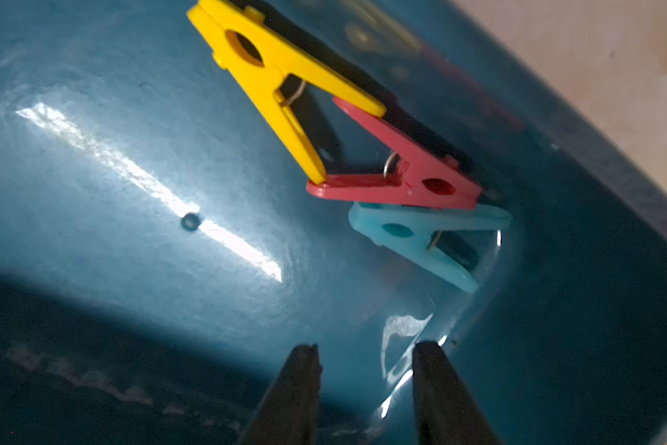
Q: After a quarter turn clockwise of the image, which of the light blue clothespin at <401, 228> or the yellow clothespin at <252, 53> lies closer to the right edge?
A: The yellow clothespin.
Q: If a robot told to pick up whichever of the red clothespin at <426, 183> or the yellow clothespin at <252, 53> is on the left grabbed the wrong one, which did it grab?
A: The red clothespin.
